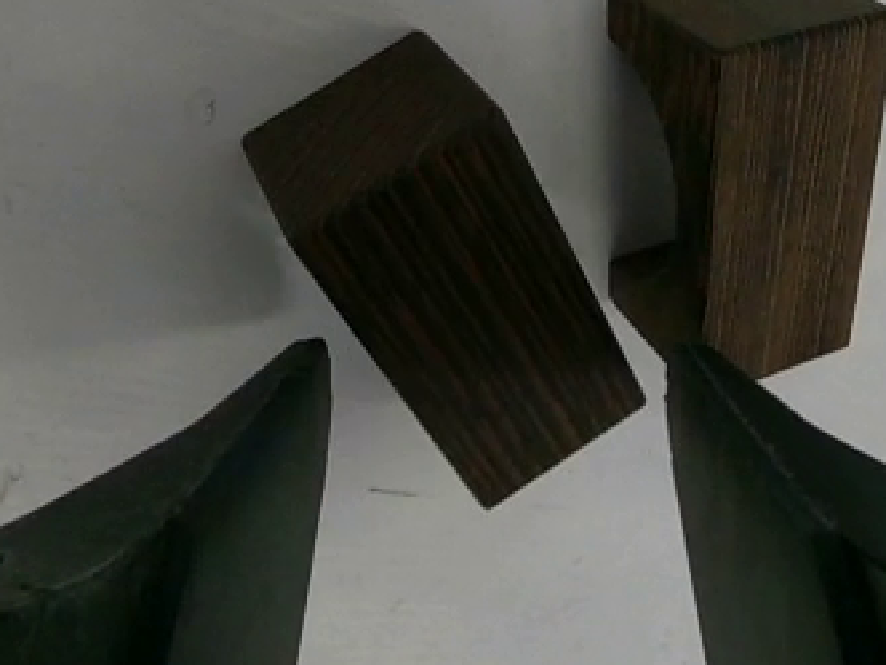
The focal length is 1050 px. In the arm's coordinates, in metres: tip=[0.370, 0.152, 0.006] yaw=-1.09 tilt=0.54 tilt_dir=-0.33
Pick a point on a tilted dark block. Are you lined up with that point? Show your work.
Tilted dark block: pixel (449, 263)
Where the gripper would land: (510, 340)
Gap right in the picture ≈ -0.011 m
Gap up in the picture ≈ 0.020 m
Picture right, in the arm's axes = (cos(yaw), sin(yaw)) = (cos(-1.09), sin(-1.09)) = (0.462, -0.887)
Picture up, in the arm's axes = (-sin(yaw), cos(yaw)) = (0.887, 0.462)
Move = gap right × picture right + gap up × picture up = -0.011 × (0.462, -0.887) + 0.020 × (0.887, 0.462) = (0.013, 0.019) m
Goal = tip + move = (0.370, 0.152) + (0.013, 0.019) = (0.383, 0.171) m
Length of the move = √(0.013² + 0.019²) = 0.023 m
Lined up (within 0.02 m)? 0.023 ≥ 0.02, so no
